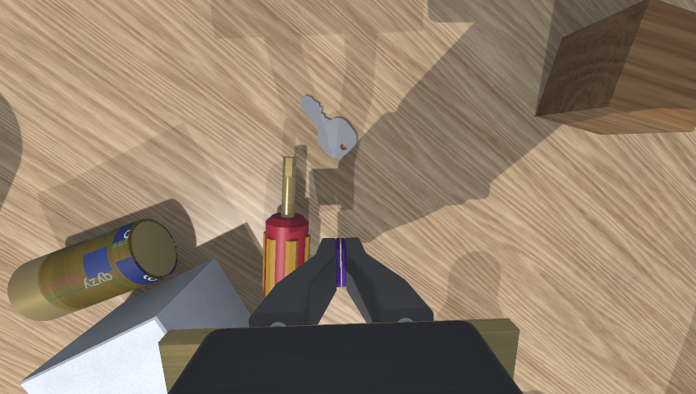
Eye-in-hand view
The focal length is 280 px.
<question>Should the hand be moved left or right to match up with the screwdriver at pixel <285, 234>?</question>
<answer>left</answer>
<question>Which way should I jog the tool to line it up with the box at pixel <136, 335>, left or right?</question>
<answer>left</answer>
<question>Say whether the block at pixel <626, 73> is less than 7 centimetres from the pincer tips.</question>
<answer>nope</answer>
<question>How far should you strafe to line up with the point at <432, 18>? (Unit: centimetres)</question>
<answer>5.0 right</answer>
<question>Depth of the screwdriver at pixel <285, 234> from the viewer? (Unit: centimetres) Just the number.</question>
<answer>14.1</answer>
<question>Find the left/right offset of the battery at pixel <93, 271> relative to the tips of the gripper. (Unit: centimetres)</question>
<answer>11.5 left</answer>
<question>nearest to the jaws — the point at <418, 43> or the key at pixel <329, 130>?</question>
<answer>key at pixel <329, 130></answer>
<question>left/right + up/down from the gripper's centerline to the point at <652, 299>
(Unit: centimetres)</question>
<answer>21.2 right, 4.7 down</answer>
